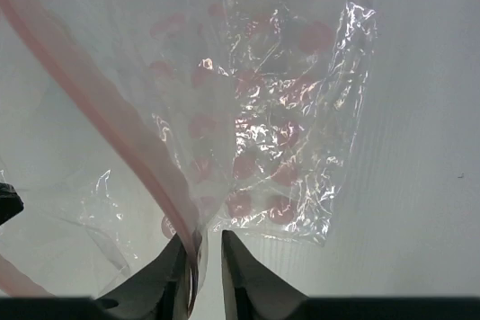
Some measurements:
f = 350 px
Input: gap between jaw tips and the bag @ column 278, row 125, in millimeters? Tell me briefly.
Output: From the end effector fingertips to the bag @ column 278, row 125 it is 199 millimeters.
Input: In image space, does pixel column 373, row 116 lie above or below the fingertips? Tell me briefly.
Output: Pixel column 373, row 116 appears above the fingertips in the picture.
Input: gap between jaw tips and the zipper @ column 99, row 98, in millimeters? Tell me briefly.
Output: From the end effector fingertips to the zipper @ column 99, row 98 it is 244 millimeters.
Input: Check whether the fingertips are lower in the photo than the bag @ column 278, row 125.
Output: Yes.
